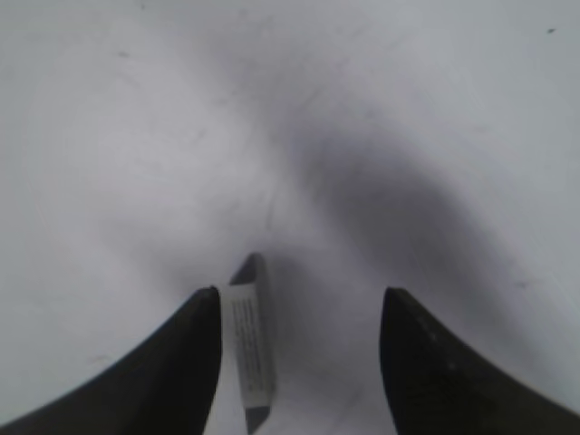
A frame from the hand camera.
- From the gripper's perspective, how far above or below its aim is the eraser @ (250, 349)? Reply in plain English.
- A correction of 4.3 cm down.
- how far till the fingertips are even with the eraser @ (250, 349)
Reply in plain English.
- Approximately 4.0 cm.
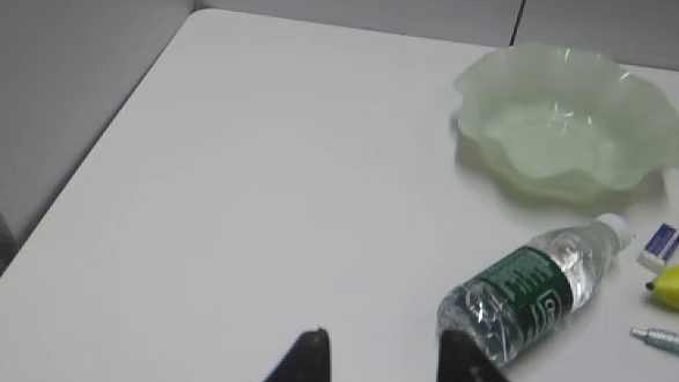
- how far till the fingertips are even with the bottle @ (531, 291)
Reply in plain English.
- Approximately 23.2 cm.
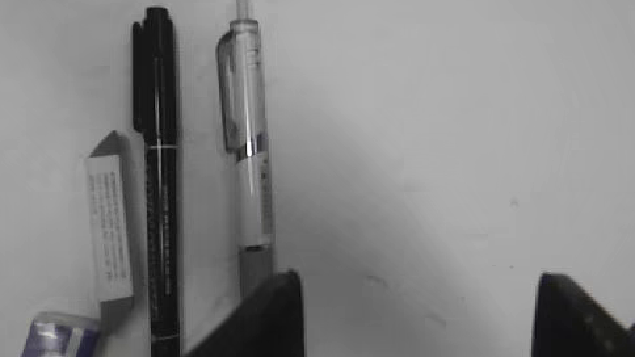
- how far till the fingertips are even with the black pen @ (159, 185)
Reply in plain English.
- Approximately 9.7 cm.
